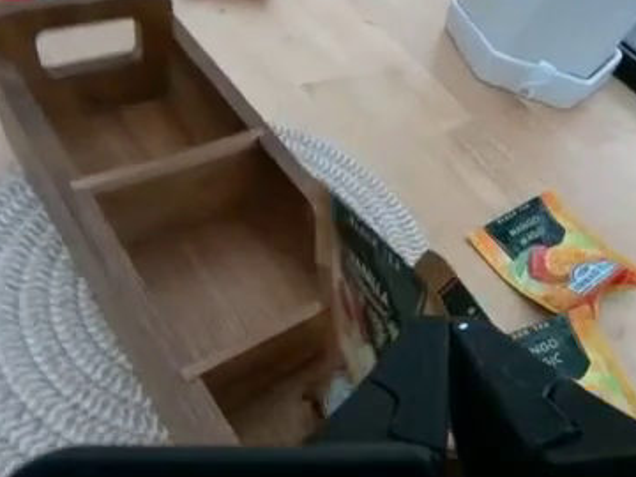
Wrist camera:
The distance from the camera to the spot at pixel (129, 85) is 27.4 centimeters.
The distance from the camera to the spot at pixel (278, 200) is 24.4 centimeters.
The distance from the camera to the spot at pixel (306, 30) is 38.3 centimeters.
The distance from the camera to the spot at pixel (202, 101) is 26.4 centimeters.
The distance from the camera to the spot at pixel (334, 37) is 38.5 centimeters.
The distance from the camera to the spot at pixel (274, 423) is 20.7 centimeters.
